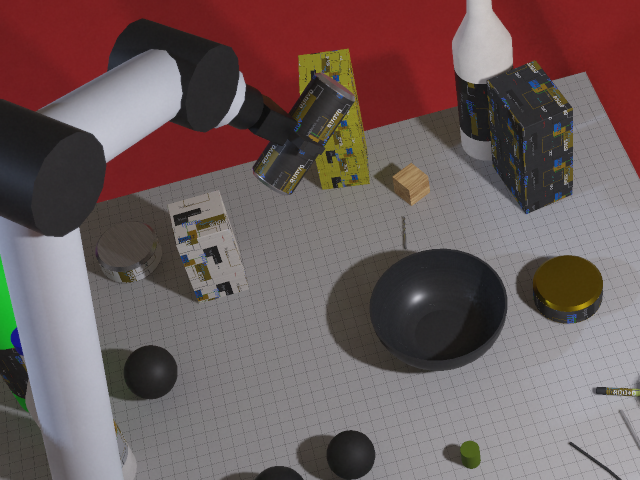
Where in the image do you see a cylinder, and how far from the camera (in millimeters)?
(470, 454), 1483 millimeters

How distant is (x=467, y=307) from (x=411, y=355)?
0.325 ft

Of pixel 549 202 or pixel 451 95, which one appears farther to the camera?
pixel 451 95

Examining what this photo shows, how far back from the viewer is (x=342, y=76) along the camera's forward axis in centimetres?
164.2

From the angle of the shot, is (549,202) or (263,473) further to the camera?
(549,202)

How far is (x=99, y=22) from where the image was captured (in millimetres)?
3016

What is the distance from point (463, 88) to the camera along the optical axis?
1.69 m

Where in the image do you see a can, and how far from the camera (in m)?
(312, 123), 1.407 m

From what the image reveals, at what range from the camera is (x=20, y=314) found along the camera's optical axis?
3.650ft

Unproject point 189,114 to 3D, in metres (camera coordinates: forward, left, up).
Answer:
(1.228, 0.123, 0.118)

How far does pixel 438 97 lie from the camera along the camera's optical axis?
2.71 meters

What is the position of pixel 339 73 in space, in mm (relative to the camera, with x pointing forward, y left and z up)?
(1646, -25, 211)

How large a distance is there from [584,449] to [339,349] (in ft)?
1.07

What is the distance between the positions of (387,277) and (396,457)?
0.23 m

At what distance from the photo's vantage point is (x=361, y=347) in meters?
1.63

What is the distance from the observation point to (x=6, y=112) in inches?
40.37

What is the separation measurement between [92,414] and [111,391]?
0.45 metres

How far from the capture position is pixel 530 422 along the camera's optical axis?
5.010 feet

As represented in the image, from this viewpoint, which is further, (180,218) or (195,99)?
(180,218)
